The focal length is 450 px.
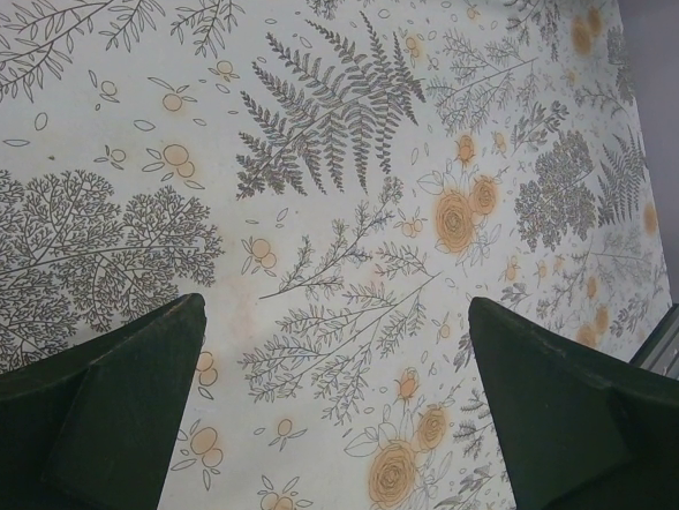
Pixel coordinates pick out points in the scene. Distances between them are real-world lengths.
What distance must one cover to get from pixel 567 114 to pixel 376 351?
0.312 m

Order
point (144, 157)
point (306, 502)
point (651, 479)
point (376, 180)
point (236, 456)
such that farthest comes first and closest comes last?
point (376, 180)
point (306, 502)
point (236, 456)
point (144, 157)
point (651, 479)

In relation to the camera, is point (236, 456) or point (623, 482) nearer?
point (623, 482)

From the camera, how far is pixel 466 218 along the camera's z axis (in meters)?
0.329

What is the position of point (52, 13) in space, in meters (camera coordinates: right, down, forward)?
(-0.115, -0.096, 0.178)

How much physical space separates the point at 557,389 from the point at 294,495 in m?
0.190

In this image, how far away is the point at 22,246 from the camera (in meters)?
0.170

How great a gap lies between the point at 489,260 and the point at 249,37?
228 mm

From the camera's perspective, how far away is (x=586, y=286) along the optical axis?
43.6 cm

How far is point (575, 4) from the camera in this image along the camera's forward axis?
1.453 feet

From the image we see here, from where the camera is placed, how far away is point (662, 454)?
0.201 ft

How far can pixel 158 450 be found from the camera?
0.114 metres

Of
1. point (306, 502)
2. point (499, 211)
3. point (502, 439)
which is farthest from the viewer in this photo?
point (499, 211)

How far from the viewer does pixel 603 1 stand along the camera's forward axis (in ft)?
1.583

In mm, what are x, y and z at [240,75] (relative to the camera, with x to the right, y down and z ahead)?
(-50, -90, 225)

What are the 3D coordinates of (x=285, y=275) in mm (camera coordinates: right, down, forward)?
(-28, 11, 238)

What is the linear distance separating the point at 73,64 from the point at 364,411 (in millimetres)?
226

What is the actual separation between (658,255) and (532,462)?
573 mm

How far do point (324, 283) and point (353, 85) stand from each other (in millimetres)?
119

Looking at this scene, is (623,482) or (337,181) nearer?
(623,482)

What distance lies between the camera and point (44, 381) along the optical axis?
0.253 feet

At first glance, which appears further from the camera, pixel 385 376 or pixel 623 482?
pixel 385 376

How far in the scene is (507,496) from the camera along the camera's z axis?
1.145 ft
